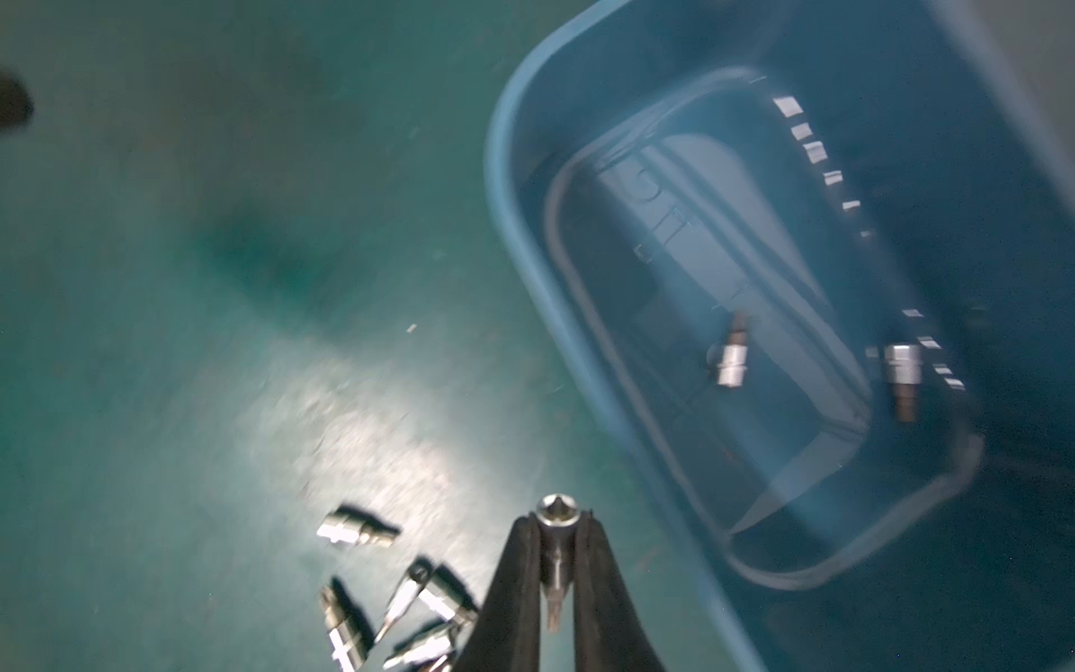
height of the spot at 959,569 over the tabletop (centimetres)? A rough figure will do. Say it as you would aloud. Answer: three centimetres
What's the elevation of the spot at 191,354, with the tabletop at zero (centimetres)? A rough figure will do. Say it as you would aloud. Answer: zero centimetres
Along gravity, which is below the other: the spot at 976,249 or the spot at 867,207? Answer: the spot at 867,207
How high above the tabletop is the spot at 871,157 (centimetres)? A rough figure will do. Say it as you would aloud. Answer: three centimetres
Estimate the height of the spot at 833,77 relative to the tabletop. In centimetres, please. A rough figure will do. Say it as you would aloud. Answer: four centimetres
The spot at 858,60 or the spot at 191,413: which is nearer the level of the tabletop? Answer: the spot at 191,413
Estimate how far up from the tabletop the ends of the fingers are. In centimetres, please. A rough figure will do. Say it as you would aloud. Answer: nine centimetres
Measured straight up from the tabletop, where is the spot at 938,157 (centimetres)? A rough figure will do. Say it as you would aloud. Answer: five centimetres
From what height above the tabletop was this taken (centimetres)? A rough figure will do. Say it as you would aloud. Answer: nineteen centimetres
